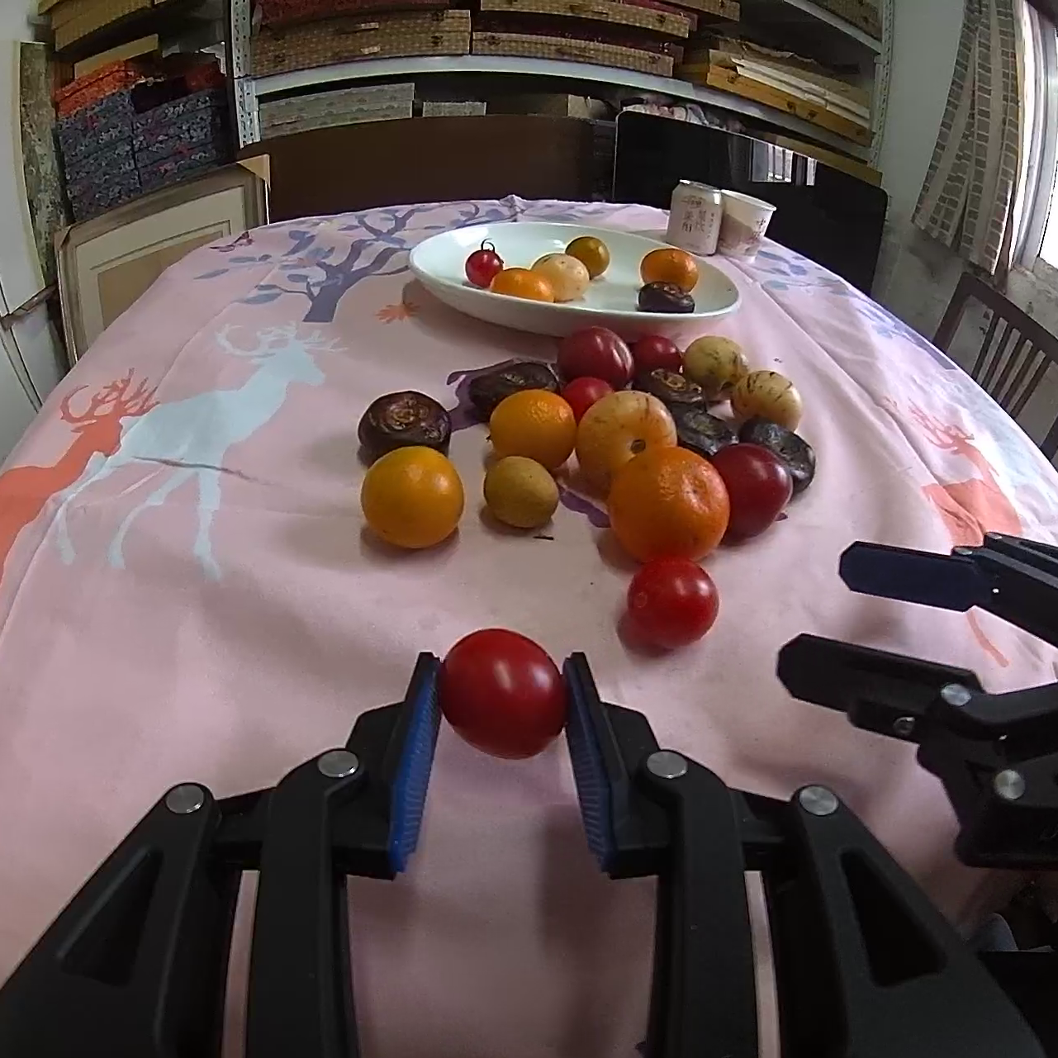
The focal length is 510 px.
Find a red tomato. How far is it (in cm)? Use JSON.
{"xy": [500, 687], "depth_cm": 10.6}
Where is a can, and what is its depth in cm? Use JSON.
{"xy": [697, 203], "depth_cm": 46.6}
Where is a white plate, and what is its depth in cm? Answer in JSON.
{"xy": [440, 258], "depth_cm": 36.4}
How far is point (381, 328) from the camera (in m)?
0.320
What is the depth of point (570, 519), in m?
0.205
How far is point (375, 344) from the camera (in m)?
0.303
